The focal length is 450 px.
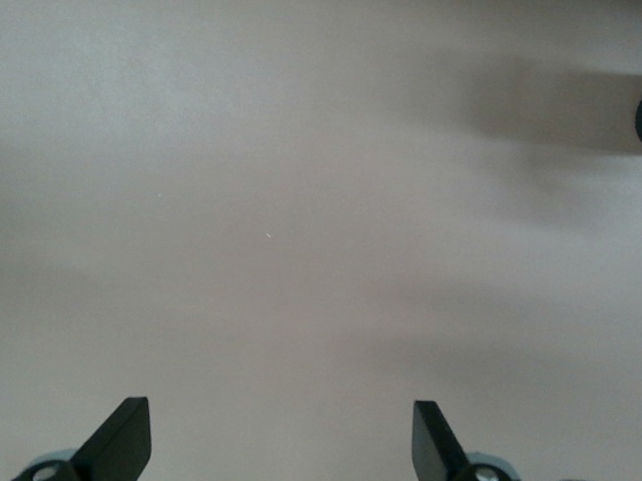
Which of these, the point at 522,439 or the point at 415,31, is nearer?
the point at 415,31

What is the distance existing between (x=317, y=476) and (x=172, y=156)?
0.497 meters

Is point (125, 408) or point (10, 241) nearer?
point (125, 408)

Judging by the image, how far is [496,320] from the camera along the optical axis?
607 millimetres

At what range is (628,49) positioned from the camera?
54.7 centimetres

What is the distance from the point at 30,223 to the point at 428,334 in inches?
21.74

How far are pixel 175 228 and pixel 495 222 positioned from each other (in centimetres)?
41.8

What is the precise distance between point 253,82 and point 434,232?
0.297 m

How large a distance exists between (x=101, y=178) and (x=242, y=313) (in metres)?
0.254

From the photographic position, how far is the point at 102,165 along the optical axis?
1.869 feet

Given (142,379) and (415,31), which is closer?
(415,31)

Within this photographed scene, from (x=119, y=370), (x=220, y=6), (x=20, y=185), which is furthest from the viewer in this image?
(x=119, y=370)

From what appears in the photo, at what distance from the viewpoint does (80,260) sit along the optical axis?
0.591 metres

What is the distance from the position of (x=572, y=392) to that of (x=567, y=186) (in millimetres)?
290

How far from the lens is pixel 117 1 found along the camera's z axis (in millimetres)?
536

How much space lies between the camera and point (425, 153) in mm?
568

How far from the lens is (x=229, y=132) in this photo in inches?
22.16

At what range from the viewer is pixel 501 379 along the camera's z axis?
2.041 feet

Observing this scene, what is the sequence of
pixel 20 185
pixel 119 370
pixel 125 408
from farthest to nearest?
1. pixel 119 370
2. pixel 20 185
3. pixel 125 408

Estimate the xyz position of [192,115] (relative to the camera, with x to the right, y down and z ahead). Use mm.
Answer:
(-160, -157, 559)

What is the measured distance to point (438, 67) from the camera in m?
0.550

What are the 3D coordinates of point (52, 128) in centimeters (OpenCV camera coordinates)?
(-34.0, -14.2, 56.1)

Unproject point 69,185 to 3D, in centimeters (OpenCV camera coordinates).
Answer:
(-32.6, -7.1, 57.4)
